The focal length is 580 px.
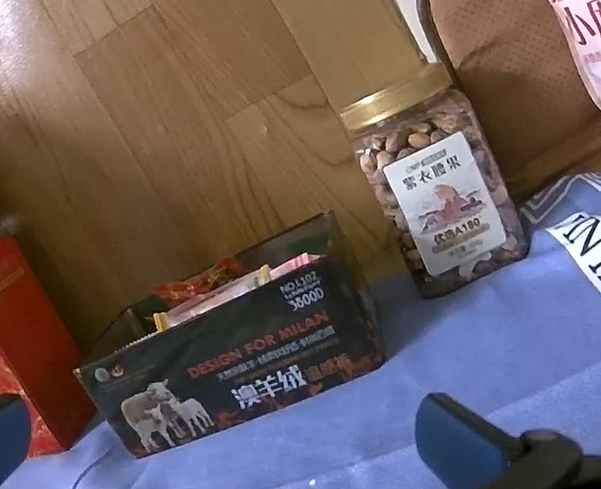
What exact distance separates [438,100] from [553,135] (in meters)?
0.13

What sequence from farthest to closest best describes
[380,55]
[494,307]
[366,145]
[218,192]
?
[218,192]
[380,55]
[366,145]
[494,307]

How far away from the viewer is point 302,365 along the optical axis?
1.228ft

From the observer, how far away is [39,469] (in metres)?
0.44

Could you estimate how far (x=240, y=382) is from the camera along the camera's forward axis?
38.0cm

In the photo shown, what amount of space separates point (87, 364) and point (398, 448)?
0.22 m

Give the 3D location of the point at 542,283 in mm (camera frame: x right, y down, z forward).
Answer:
(155, 24, 355)

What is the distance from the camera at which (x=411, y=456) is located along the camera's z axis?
270mm

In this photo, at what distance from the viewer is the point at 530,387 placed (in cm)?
27.2

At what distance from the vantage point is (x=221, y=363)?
0.38 m

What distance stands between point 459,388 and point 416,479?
6.8 cm

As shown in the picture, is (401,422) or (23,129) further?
(23,129)

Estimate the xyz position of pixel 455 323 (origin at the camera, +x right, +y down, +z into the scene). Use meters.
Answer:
(0.102, 0.051, 0.375)

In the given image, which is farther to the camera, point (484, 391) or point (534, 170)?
point (534, 170)

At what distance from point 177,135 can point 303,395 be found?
256 millimetres

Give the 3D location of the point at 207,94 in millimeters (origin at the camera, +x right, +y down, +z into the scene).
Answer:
(-77, -128, 490)

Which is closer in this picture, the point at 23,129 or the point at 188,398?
the point at 188,398

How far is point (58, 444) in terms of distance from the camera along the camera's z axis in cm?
47.4

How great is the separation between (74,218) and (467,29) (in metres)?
0.40

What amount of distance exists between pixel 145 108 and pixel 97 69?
0.06m

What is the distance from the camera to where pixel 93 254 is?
21.79 inches

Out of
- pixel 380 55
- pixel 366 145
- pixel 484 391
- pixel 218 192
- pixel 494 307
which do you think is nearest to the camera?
pixel 484 391

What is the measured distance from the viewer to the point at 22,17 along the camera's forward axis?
469mm
